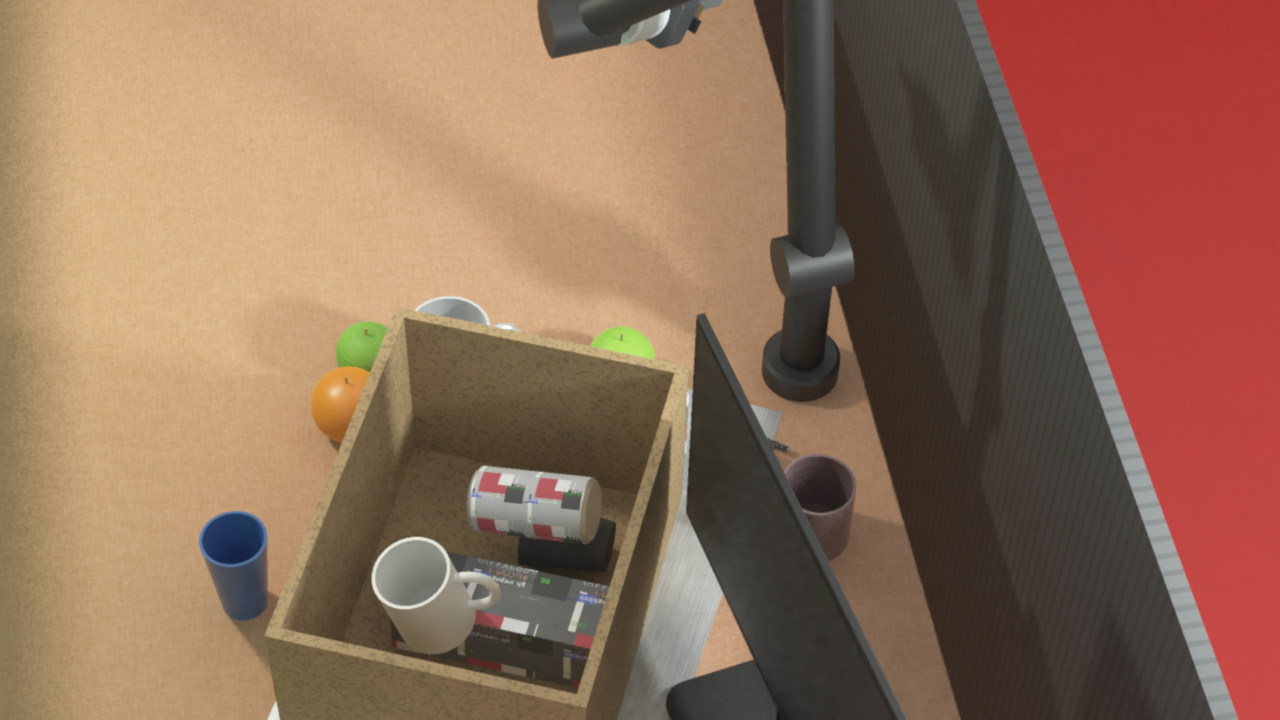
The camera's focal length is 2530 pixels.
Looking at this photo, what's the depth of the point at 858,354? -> It's 3.39m away.
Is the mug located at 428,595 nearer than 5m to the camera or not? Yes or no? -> yes
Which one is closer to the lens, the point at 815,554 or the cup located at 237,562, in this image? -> Pretty sure it's the point at 815,554.
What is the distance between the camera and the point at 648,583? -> About 2.52m from the camera.
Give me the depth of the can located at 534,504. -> Around 2.48m.
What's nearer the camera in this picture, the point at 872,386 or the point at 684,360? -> That's the point at 684,360.
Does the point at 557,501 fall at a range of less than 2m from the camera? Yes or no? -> no
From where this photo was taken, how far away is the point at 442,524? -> The point at 442,524 sits about 2.63m away.
